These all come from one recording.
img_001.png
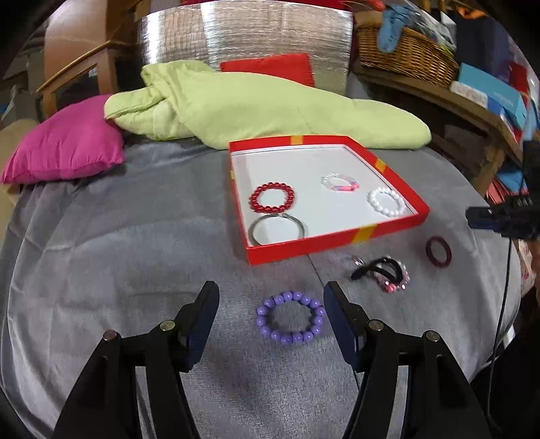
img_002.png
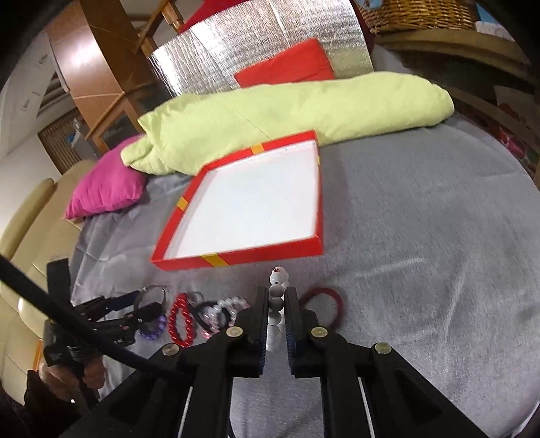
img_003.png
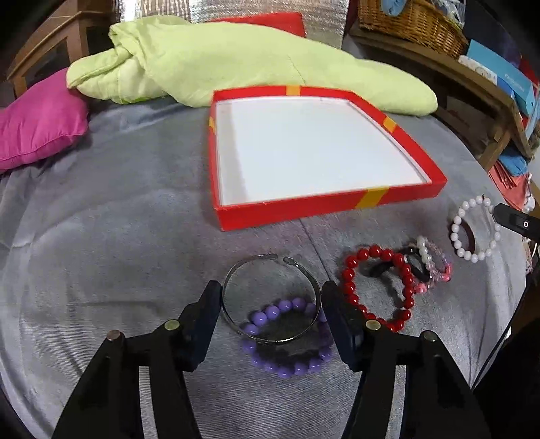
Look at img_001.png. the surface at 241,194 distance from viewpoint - 29.8 cm
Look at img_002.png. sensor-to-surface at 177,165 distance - 45.5 cm
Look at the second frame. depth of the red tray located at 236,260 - 24.2 cm
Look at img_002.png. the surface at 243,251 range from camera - 22.6 cm
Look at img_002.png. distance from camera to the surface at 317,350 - 6.8 cm
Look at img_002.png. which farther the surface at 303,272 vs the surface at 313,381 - the surface at 303,272
